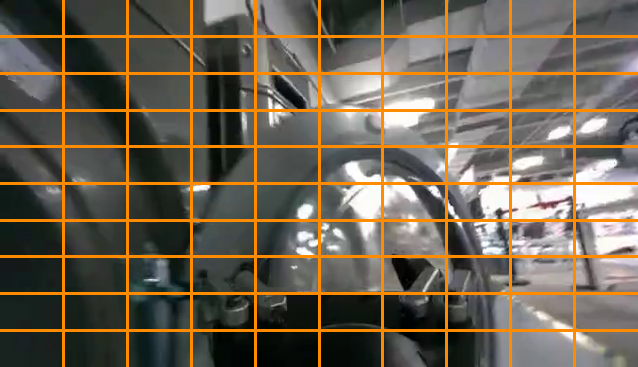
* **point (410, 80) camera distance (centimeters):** 568
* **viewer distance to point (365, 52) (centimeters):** 475
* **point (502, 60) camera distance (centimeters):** 485
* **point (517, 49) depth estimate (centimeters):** 462
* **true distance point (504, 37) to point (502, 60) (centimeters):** 48
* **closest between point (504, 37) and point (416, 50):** point (504, 37)
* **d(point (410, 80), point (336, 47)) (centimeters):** 154
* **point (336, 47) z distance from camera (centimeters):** 492
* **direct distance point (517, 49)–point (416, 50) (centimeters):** 142
